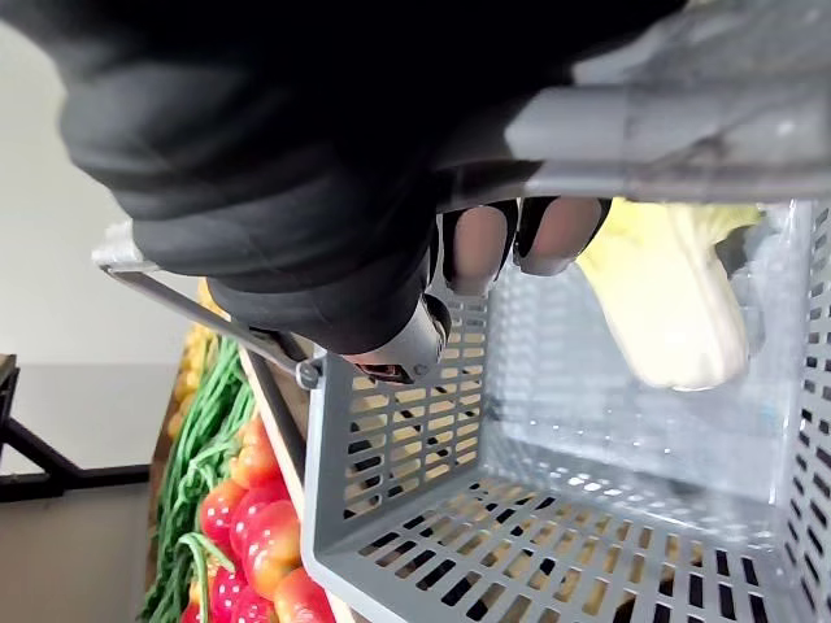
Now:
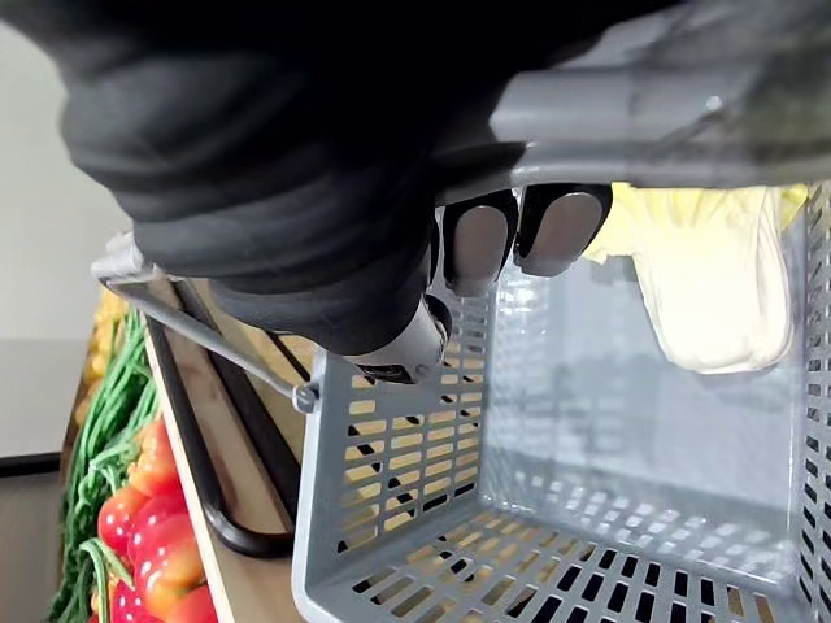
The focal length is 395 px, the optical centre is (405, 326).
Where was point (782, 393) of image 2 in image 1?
out of view
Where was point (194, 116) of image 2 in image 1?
on the gripper
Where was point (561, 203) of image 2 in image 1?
on the gripper
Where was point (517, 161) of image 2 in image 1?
on the gripper
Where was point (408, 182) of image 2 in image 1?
on the gripper
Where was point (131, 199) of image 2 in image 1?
on the gripper
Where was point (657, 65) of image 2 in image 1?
on the gripper
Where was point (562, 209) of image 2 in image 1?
on the gripper
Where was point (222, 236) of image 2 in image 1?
on the gripper
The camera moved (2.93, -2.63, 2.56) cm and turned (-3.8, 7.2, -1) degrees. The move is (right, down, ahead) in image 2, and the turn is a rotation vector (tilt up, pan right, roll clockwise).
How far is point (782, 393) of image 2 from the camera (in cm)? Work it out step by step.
Same point in image 1: out of view, so can't triangulate
Depth ≈ 23.8 cm
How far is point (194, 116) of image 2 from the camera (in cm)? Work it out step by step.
Same point in image 1: it moves with the camera, so can't triangulate
Depth ≈ 4.4 cm
